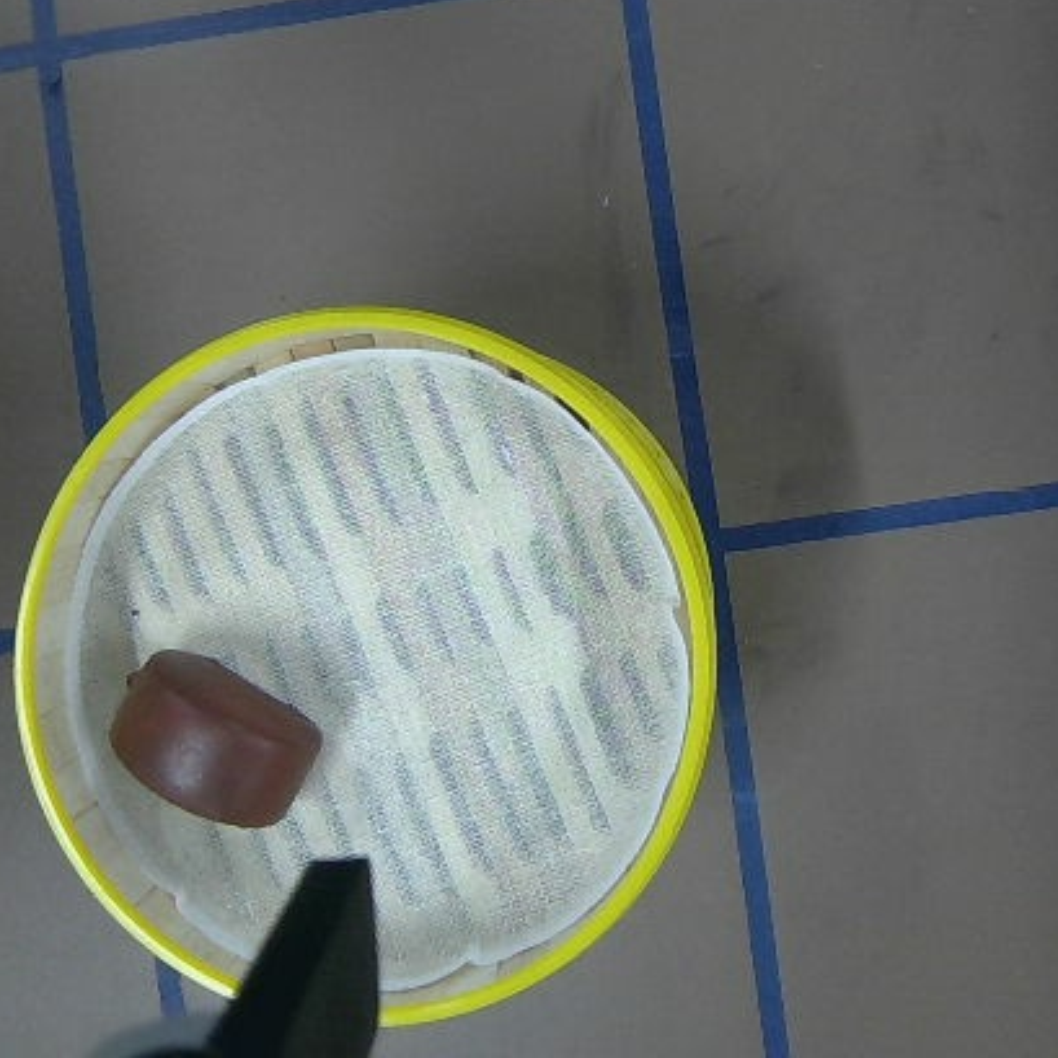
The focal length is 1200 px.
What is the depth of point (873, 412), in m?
0.480
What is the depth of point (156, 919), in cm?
37.5
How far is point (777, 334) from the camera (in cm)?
48.2
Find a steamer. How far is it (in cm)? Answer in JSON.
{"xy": [459, 567], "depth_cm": 40.1}
